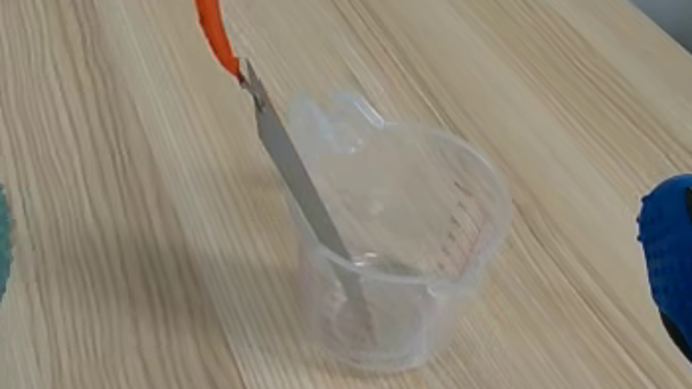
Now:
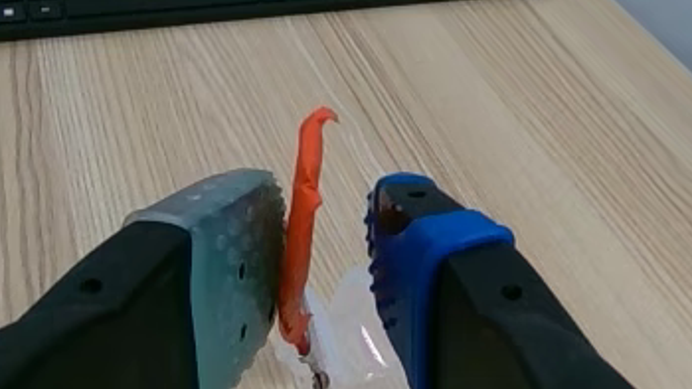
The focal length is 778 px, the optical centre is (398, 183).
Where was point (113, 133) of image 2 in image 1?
[155, 39]
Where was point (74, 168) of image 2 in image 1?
[129, 64]
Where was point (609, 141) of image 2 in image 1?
[537, 34]
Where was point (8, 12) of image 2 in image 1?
out of view
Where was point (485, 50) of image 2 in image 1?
out of view
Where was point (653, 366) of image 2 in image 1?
[563, 180]
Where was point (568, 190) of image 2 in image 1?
[503, 69]
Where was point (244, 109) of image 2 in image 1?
[252, 20]
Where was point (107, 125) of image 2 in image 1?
[149, 34]
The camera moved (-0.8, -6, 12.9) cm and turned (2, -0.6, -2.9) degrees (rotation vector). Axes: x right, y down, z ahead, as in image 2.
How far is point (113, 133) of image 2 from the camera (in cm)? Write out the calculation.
Same point in image 1: (155, 39)
Lens distortion: small
With the camera's turn undone = (155, 39) rotated by (-2, 0.6, 2.9) degrees = (172, 56)
Parallax in y = 56 - 133 = -77 px
Pixels from centre = 56 - 183 = -127 px
Depth = (focal length * move down - pixels from centre * move ahead) / parallax = (778 * (-6) - (-127) * 12.9) / (-77) = (-4668 - (-1638.3)) / (-77) = -3029.7 / (-77) = 39.3 cm
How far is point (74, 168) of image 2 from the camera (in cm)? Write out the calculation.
Same point in image 1: (129, 64)
Lens distortion: small
With the camera's turn undone = (129, 64) rotated by (-2, 0.6, 2.9) degrees = (145, 79)
Parallax in y = 79 - 168 = -89 px
Pixels from centre = 79 - 183 = -104 px
Depth = (focal length * move down - pixels from centre * move ahead) / parallax = (778 * (-6) - (-104) * 12.9) / (-89) = (-4668 - (-1341.6)) / (-89) = -3326.4 / (-89) = 37.4 cm
